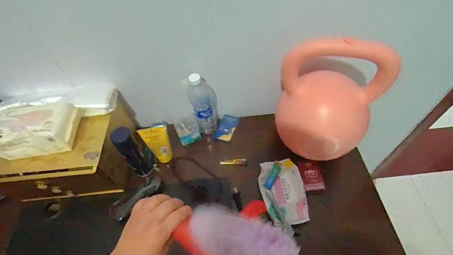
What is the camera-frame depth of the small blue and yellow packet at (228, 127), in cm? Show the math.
Opposite edges: (232, 115), (220, 140)
Real size parallel to the image plane ~ 8.7 cm
Size in the image = sqrt((232 - 220)**2 + (140 - 115)**2) = 28 px
Focal length ~ 250 px
Distance = focal length * real size / size in the image = 250 * 8.7 / 28 = 77.7 cm
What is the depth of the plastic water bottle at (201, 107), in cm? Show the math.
Opposite edges: (192, 73), (213, 133)
Real size parallel to the image plane ~ 18.7 cm
Size in the image = sqrt((213 - 192)**2 + (133 - 73)**2) = 64 px
Distance = focal length * real size / size in the image = 250 * 18.7 / 64 = 73.0 cm
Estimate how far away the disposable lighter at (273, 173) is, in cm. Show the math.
Opposite edges: (279, 162), (266, 189)
Real size parallel to the image plane ~ 8.3 cm
Size in the image = sqrt((279 - 266)**2 + (189 - 162)**2) = 30 px
Distance = focal length * real size / size in the image = 250 * 8.3 / 30 = 69.2 cm
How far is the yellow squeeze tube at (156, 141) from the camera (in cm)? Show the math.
Opposite edges: (153, 126), (161, 163)
Real size parallel to the image plane ~ 10.9 cm
Size in the image = sqrt((161 - 153)**2 + (163 - 126)**2) = 38 px
Distance = focal length * real size / size in the image = 250 * 10.9 / 38 = 71.7 cm
